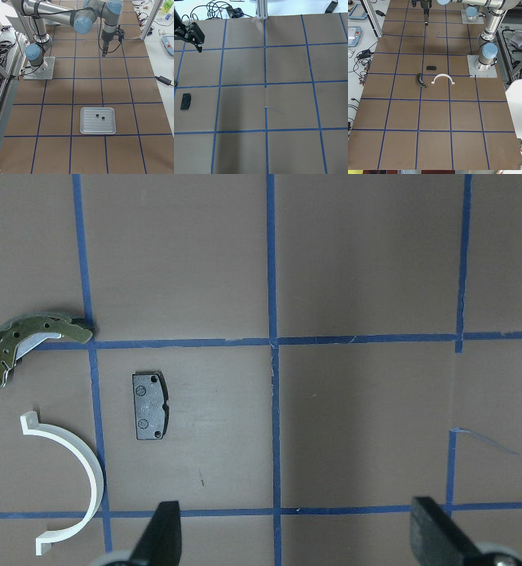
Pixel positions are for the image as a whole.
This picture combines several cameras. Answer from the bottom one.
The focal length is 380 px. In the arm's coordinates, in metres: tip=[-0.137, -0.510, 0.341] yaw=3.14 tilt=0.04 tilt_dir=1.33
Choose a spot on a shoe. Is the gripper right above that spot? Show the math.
Shoe: at (37, 333)
Spot straight below the gripper: (275, 377)
Gap right in the image ≈ -0.298 m
Gap up in the image ≈ 0.063 m
Image right, in the arm's axes = (cos(yaw), sin(yaw)) = (cos(3.14), sin(3.14)) = (-1.000, 0.002)
Image up, in the arm's axes = (-sin(yaw), cos(yaw)) = (-0.002, -1.000)
Move = gap right * image right + gap up * image up = -0.298 * (-1.000, 0.002) + 0.063 * (-0.002, -1.000) = (0.298, -0.064) m
New position = tip + move = (-0.137, -0.510) + (0.298, -0.064) = (0.161, -0.574) m
Distance to move = sqrt(0.298^2 + (-0.064)^2) = 0.305 m
Lined up (within 0.02 m)? 0.305 >= 0.02, so no
